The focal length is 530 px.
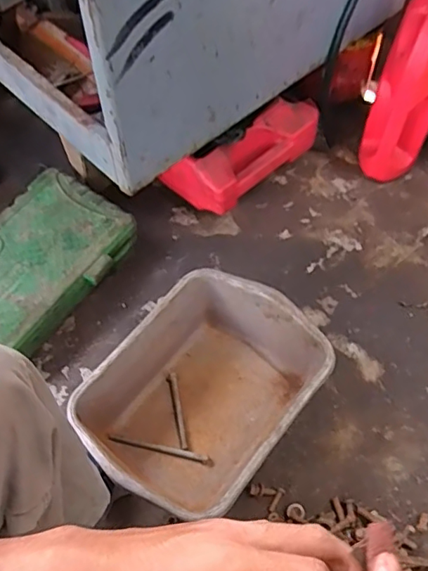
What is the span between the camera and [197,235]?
1040mm

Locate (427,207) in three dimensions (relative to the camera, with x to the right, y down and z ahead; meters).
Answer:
(0.404, -0.136, 1.065)

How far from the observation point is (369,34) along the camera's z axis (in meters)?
1.082

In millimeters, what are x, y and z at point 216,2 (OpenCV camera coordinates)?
(2, -341, 746)

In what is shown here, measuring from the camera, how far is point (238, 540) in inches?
9.59

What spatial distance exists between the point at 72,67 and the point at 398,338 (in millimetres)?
713

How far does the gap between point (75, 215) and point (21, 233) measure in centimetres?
9.6

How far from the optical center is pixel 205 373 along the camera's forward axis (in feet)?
2.846

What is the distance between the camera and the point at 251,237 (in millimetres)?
1036

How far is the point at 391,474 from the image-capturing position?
773 millimetres

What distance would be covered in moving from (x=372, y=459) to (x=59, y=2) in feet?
2.993

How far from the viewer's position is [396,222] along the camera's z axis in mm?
1050

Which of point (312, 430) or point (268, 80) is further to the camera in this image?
point (268, 80)

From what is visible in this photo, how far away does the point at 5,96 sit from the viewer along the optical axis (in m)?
1.238

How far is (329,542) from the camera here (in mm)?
252

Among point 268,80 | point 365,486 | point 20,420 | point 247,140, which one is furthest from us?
point 247,140

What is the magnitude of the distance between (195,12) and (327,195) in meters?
0.463

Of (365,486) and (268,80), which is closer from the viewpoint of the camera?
(365,486)

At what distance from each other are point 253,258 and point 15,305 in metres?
0.426

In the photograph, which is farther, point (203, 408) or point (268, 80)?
point (268, 80)

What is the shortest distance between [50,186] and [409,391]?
71.0cm

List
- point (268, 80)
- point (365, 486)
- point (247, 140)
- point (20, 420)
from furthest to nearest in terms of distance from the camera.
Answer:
point (247, 140) > point (268, 80) > point (365, 486) > point (20, 420)

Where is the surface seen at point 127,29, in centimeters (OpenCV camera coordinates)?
(-9.9, -28.0, 67.1)
